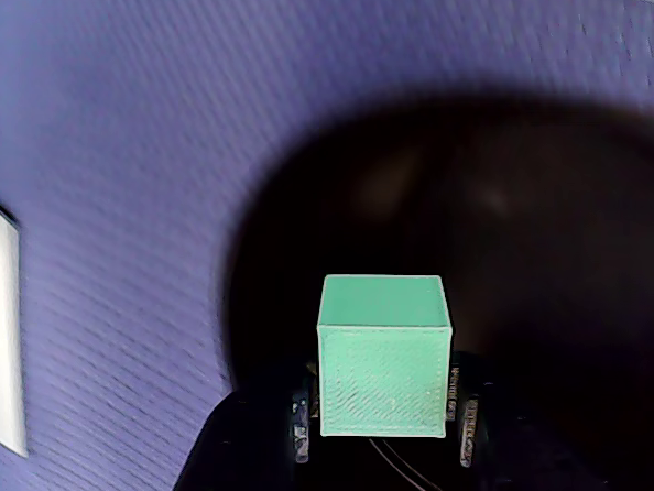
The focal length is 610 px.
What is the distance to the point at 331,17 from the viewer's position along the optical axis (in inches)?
8.30

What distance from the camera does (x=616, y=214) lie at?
0.20 m

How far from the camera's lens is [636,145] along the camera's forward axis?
0.18 m

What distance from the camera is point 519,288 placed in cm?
22.7

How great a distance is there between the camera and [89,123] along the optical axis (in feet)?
0.86

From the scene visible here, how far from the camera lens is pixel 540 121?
0.20 meters

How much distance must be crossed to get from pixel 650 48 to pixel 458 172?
0.295 feet

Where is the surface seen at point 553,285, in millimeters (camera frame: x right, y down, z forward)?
(87, 16, 220)

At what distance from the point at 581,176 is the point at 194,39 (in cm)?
16.3

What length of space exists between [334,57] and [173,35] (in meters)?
0.07

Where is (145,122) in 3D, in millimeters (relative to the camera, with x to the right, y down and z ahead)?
(-81, -54, 251)

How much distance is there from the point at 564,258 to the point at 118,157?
19.6 centimetres

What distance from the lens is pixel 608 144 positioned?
0.627 ft

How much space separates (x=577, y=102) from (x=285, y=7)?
4.50 inches

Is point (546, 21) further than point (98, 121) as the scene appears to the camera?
No

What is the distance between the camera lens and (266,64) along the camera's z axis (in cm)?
22.5

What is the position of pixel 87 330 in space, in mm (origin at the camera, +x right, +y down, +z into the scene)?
(-128, 45, 294)

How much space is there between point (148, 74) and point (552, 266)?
18.7 centimetres

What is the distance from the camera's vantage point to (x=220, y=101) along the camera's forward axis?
236 mm
